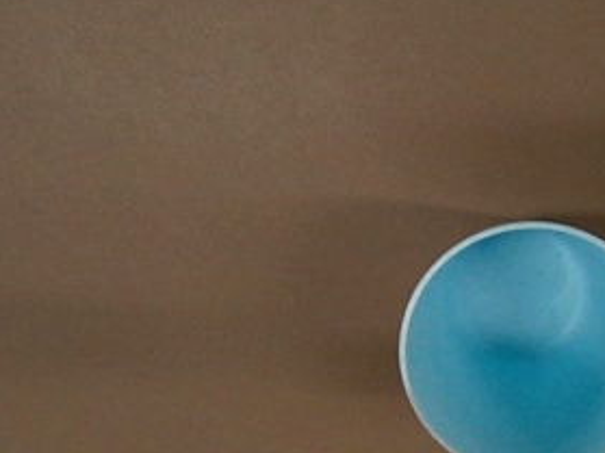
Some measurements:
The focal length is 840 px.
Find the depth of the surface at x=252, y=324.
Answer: Around 33.4 cm.
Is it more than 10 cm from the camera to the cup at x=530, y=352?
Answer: Yes.
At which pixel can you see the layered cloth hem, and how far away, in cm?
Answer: I can't find the layered cloth hem in this picture.
